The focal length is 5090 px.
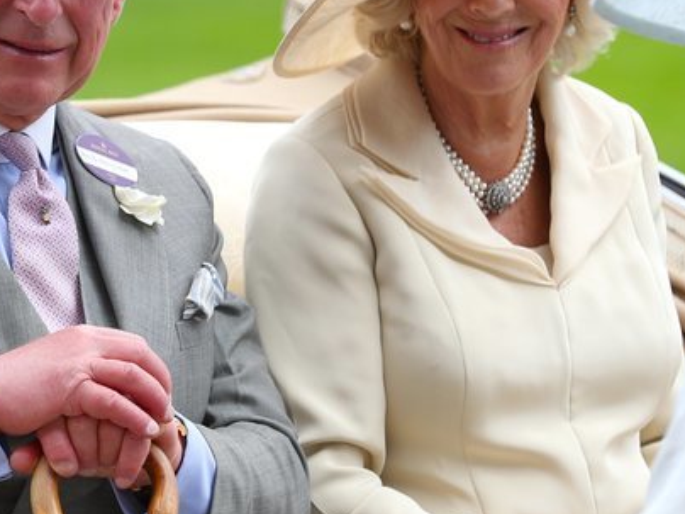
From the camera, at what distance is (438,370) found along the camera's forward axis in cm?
505

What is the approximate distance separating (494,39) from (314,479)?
489 mm

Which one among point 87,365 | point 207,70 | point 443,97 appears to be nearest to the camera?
point 87,365

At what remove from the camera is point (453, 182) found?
5221 millimetres

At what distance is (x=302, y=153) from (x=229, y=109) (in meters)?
1.32

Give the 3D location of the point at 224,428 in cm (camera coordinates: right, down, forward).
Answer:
(-11, 17, 492)

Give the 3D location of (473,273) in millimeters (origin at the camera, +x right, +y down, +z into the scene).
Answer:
(133, 17, 5160)

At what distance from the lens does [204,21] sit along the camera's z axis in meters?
19.2

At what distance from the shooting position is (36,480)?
14.6ft

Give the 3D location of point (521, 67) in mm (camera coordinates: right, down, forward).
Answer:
(182, -193, 5181)

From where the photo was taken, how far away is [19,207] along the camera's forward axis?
16.0ft

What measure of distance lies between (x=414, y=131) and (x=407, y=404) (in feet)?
1.05

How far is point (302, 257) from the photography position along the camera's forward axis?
5118mm

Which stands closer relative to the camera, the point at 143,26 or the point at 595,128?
the point at 595,128

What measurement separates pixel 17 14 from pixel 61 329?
34cm

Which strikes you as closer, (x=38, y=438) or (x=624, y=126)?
(x=38, y=438)

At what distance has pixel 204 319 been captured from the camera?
498 centimetres

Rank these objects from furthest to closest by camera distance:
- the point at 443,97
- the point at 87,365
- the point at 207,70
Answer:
1. the point at 207,70
2. the point at 443,97
3. the point at 87,365

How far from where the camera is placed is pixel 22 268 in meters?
4.83

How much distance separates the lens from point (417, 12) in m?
5.24

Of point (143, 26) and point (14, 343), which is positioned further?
point (143, 26)

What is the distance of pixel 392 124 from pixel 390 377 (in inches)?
11.6

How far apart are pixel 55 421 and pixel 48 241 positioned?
1.64ft
